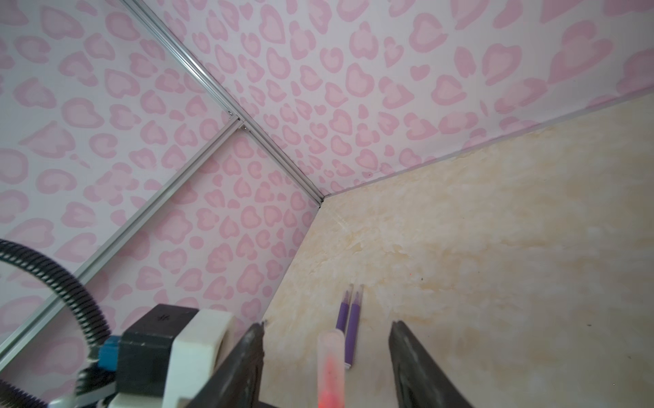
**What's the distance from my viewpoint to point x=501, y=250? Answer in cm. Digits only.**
32.4

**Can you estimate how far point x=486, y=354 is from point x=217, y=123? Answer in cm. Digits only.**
81.9

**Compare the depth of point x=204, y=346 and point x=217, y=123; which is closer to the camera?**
point x=204, y=346

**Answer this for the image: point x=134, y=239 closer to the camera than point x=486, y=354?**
no

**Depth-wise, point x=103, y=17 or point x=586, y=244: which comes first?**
point x=586, y=244

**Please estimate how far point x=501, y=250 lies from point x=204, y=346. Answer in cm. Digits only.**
37.6

